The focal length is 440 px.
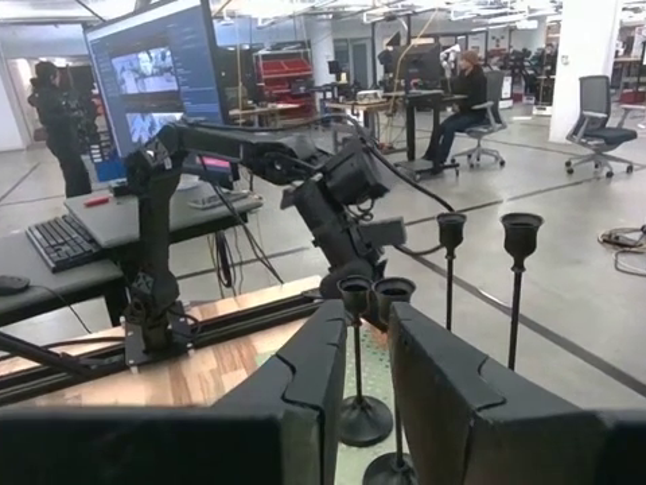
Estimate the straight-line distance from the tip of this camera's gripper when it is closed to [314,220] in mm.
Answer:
453

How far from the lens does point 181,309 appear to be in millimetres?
907

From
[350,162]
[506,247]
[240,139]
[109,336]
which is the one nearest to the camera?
[506,247]

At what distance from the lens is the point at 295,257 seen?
10.842 feet

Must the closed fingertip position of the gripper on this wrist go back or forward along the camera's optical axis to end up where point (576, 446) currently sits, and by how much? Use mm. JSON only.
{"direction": "back", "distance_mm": 70}

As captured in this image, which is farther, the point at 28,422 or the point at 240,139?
the point at 240,139

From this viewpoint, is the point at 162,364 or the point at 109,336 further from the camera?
the point at 109,336

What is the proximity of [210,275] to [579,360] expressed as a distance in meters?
2.274

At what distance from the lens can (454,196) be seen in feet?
14.515

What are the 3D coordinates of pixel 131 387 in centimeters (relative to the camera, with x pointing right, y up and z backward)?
(-34.0, -25.6, -77.1)

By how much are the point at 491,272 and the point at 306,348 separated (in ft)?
9.998

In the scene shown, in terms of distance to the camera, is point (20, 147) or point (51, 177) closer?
point (51, 177)

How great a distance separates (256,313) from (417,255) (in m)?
2.304

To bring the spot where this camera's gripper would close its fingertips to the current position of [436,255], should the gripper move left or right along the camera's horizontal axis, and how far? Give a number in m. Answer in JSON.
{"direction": "right", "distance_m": 0.821}

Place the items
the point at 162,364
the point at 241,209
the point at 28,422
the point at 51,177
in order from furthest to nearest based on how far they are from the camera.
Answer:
the point at 51,177 → the point at 241,209 → the point at 162,364 → the point at 28,422

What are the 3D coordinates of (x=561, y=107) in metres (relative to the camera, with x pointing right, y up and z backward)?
(2.936, 1.663, -5.332)

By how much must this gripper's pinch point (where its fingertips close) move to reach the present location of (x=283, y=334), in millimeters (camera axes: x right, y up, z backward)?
(-93, -170, -789)

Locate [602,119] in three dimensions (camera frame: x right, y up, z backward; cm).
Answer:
(305.5, 134.7, -473.6)

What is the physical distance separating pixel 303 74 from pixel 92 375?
199.13 inches

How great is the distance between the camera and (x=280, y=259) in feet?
10.853

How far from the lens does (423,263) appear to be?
3.073 metres

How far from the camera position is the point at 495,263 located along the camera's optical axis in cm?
302.5

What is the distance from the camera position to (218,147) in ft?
1.986

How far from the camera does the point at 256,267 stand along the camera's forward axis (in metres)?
3.136

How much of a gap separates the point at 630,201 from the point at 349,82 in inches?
130.37

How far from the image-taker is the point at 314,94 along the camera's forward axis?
5400 millimetres

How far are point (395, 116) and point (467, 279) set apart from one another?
298.7 cm
